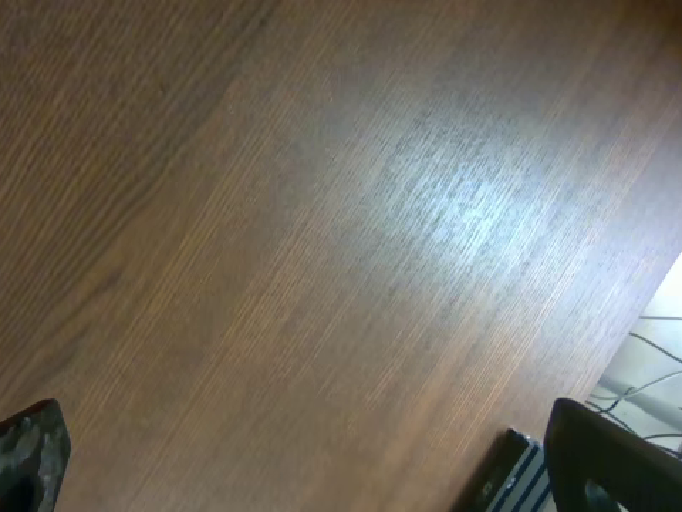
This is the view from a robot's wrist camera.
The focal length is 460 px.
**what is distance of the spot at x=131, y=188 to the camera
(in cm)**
approx. 23.1 cm

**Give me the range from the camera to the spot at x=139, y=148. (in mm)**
approx. 228 mm

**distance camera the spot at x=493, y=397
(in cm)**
approx. 36.5 cm

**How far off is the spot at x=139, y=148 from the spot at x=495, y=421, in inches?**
approx. 12.8 in

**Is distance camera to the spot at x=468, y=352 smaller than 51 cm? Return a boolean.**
true

